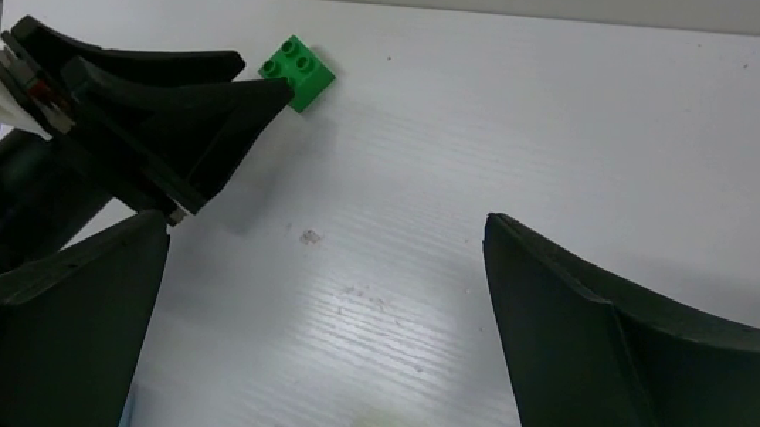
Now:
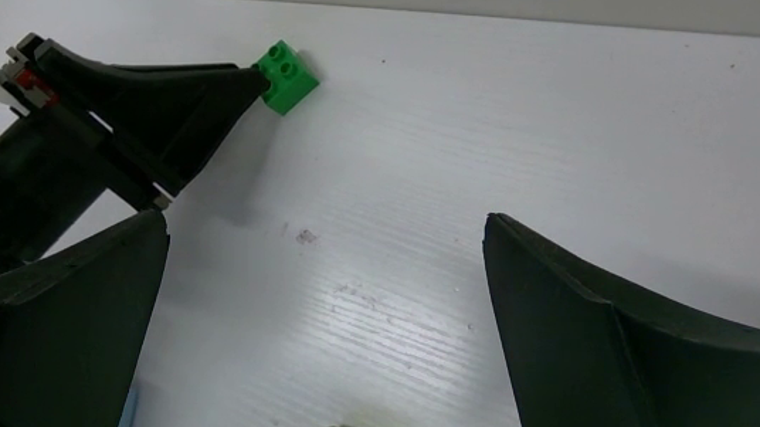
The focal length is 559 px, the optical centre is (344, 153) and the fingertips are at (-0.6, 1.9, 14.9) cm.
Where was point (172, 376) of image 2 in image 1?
[173, 383]
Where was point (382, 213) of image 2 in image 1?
[389, 213]
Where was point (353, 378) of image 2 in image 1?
[361, 382]
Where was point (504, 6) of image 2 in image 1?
[515, 4]
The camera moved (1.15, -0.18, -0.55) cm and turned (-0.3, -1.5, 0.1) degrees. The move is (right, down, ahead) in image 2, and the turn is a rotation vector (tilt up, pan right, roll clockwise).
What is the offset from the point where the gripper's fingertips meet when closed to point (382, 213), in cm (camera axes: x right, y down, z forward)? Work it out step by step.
Same point in image 1: (389, 213)
Lens distortion: small
With the camera's turn undone = (389, 213) rotated by (0.3, 1.5, -0.1) degrees = (404, 210)
Disparity in x = 404 - 382 = 22 px
Pixels from centre = 404 - 344 = 60 px
Depth = (focal length * move right - pixels from centre * move ahead) / disparity = (559 * 1.15 - 60 * (-0.55)) / 22 = (642.85 - (-33)) / 22 = 675.85 / 22 = 30.7 cm
Right of the camera = (x - centre x) * depth / focal length = (382 - 344) * 30.7 / 559 = 2.1 cm
Down from the camera = (y - centre y) * depth / focal length = (213 - 153) * 30.7 / 559 = 3.3 cm
Offset = (right, down, depth) - fingertips = (2.1, 3.3, 30.7) - (-0.6, 1.9, 14.9) = (2.7, 1.4, 15.8) cm
Between the fingers? no
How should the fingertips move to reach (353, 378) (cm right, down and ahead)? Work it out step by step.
Same point in image 1: (361, 382)
Lens distortion: small
With the camera's turn undone = (361, 382) rotated by (0.3, 1.5, -0.1) degrees = (376, 379)
Disparity in x = 376 - 353 = 23 px
Pixels from centre = 376 - 344 = 32 px
Depth = (focal length * move right - pixels from centre * move ahead) / disparity = (559 * 1.15 - 32 * (-0.55)) / 23 = (642.85 - (-17.6)) / 23 = 660.45 / 23 = 28.7 cm
Right of the camera = (x - centre x) * depth / focal length = (353 - 344) * 28.7 / 559 = 0.5 cm
Down from the camera = (y - centre y) * depth / focal length = (378 - 153) * 28.7 / 559 = 11.6 cm
Offset = (right, down, depth) - fingertips = (0.5, 11.6, 28.7) - (-0.6, 1.9, 14.9) = (1.1, 9.7, 13.8) cm
Between the fingers? no
